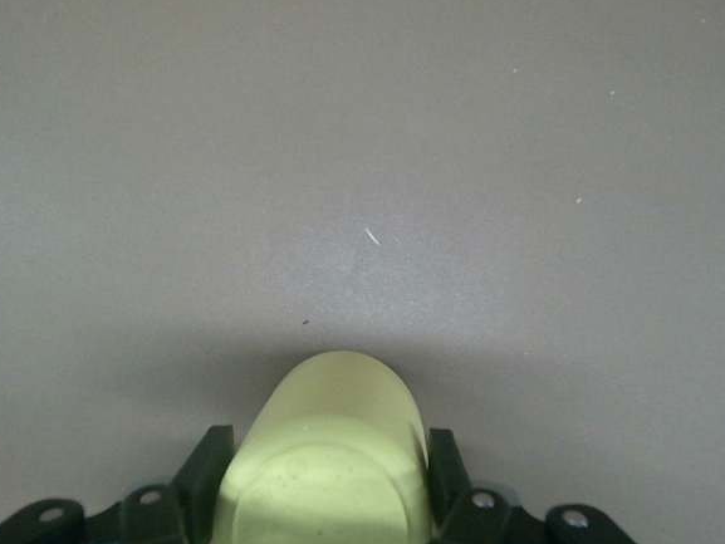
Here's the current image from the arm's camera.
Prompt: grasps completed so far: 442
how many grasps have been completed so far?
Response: 442 grasps

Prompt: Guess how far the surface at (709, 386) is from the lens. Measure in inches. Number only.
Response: 8.0

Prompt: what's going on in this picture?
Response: a pale yellow, cup-like object sits between two black gripper fingers over a plain grey surface with a few tiny specks on it.

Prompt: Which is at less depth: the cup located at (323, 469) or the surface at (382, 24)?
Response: cup located at (323, 469)

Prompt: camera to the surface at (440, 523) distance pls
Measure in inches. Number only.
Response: 4.7

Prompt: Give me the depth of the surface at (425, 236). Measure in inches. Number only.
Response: 8.4

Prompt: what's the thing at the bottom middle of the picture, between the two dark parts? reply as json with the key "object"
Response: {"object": "pale yellow rounded item, looks like a cup"}

